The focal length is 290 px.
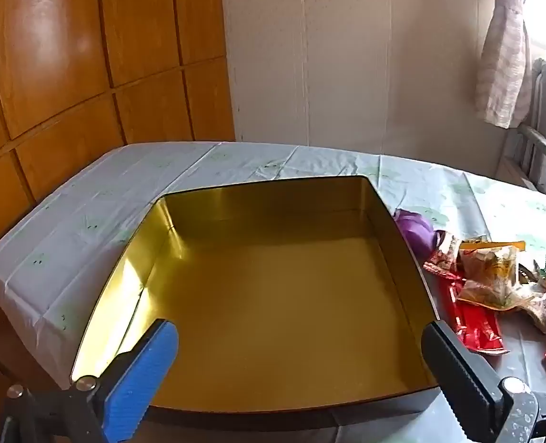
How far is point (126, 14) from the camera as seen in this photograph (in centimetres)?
69.7

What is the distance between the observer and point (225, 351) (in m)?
0.231

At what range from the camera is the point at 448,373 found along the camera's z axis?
72mm

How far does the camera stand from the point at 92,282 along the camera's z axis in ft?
1.035

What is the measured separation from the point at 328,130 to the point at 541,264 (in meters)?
1.256

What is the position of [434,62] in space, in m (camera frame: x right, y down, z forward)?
(0.687, -0.713, 1.000)

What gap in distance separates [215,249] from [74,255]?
234 millimetres

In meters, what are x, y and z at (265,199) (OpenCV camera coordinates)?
(-0.010, -0.028, 0.374)

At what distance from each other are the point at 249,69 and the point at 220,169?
42.06 inches

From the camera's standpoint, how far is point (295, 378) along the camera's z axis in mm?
203

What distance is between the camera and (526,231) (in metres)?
0.310

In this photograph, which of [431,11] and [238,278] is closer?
[238,278]

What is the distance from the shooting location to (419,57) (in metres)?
1.016

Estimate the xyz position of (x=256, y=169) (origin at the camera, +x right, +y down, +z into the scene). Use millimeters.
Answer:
(-30, -92, 509)

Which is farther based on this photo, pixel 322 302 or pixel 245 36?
pixel 245 36

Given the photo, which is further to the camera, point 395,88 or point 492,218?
point 395,88

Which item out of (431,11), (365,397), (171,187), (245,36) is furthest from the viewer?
(245,36)

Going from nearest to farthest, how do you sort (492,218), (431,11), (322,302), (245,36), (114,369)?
1. (114,369)
2. (322,302)
3. (492,218)
4. (431,11)
5. (245,36)

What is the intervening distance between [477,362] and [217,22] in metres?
1.544

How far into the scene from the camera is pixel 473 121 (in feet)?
3.477

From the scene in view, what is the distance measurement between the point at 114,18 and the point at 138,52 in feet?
0.551

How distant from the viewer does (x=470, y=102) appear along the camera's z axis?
102.0cm

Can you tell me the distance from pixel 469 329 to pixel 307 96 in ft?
4.387
